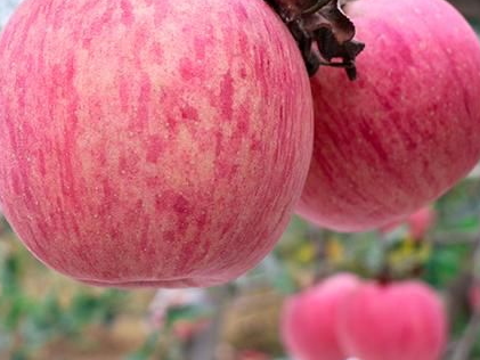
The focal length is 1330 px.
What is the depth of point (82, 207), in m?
0.324
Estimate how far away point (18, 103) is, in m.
0.332
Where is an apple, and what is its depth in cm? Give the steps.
Location: (146, 124)
Endpoints: (23, 3), (271, 247)
Apparent size = √((271 − 23)² + (247 − 3)²) = 348 px
Actual size ≈ 8.5 cm
Distance = focal length × actual size / apparent size = 1330 × 8.5 / 348 = 32.5 cm
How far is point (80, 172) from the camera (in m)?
0.322
